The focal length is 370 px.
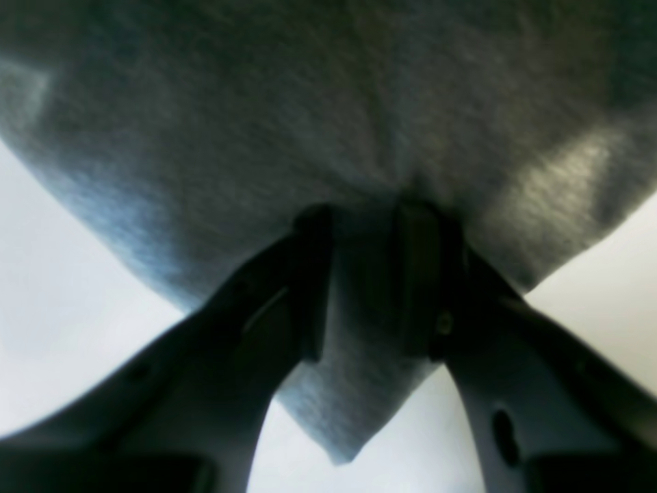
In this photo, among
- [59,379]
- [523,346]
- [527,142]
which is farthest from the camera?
[59,379]

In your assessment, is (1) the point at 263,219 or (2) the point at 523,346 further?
(1) the point at 263,219

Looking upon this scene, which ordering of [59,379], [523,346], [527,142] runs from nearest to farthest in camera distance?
[523,346] → [527,142] → [59,379]

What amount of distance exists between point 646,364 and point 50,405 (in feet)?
0.751

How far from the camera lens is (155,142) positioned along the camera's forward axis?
0.117 m

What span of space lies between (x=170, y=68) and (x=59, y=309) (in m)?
0.097

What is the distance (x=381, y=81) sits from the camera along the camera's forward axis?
0.352 ft

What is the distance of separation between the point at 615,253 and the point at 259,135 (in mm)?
129

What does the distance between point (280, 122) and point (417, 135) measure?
0.041m

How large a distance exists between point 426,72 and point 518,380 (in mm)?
85

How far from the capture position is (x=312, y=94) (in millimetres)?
110

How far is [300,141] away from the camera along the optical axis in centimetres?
11.4

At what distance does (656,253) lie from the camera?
119 millimetres

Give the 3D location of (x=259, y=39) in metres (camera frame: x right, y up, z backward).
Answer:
(-0.019, 0.059, -0.109)

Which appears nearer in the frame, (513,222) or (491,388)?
(491,388)

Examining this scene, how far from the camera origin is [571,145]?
103 mm

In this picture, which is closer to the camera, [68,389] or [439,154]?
[439,154]

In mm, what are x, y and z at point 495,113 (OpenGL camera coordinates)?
(49, 39, -104)

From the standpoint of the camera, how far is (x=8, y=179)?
0.454 feet

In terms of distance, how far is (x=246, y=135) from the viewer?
0.378 feet

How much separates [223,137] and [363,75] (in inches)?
1.78

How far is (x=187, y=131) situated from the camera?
0.116 meters

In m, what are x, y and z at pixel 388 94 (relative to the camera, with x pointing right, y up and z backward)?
(0.018, 0.044, -0.108)
